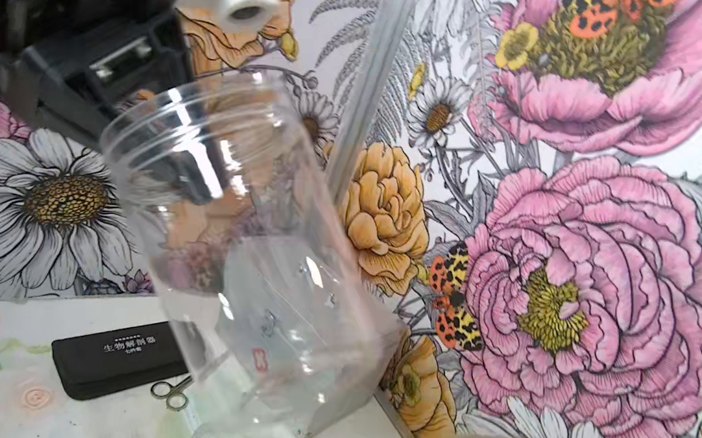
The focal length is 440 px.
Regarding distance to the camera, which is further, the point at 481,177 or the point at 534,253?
the point at 481,177

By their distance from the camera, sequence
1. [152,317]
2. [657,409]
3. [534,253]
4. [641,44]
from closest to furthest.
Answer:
[657,409]
[641,44]
[534,253]
[152,317]

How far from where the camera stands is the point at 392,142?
78.7 cm

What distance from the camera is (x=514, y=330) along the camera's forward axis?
1.915 feet

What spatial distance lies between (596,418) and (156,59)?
555 millimetres

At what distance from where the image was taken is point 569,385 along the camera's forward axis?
0.52 meters

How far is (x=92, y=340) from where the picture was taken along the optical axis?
582 millimetres

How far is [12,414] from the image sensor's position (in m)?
0.48

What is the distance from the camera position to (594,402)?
1.624 feet

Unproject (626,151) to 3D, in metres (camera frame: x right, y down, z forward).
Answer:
(0.313, -0.069, 0.492)

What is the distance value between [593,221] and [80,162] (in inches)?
27.08

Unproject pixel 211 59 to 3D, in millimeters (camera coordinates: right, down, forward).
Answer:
(-204, -213, 667)

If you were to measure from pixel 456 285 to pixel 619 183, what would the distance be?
0.849 feet

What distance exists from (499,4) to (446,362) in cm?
49.8

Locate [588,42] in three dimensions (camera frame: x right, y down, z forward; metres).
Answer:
(0.287, -0.196, 0.536)

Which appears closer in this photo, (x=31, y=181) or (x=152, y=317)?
(x=31, y=181)

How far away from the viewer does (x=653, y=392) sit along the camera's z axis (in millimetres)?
451

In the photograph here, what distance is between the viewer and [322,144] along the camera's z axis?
32.74 inches

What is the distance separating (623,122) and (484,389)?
14.69 inches

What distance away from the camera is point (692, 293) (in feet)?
1.41

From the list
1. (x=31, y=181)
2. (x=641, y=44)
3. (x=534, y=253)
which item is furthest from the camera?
(x=31, y=181)

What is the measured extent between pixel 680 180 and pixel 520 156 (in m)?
0.19

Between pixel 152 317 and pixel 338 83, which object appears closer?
pixel 152 317
